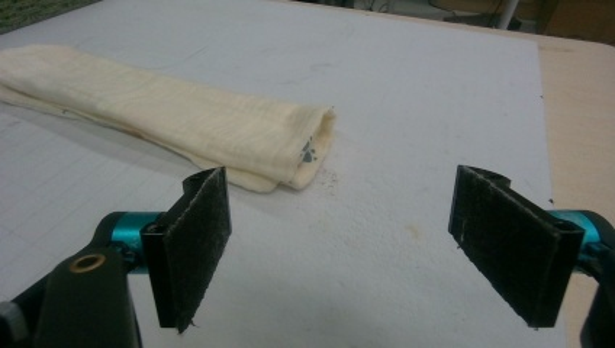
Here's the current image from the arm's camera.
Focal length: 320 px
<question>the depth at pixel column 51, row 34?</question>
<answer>38.3 cm</answer>
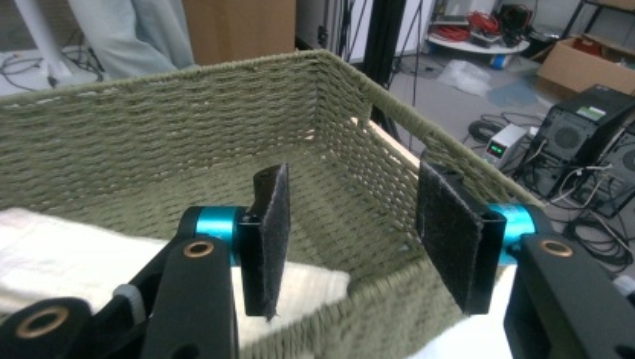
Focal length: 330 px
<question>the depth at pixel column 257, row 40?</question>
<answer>160.2 cm</answer>
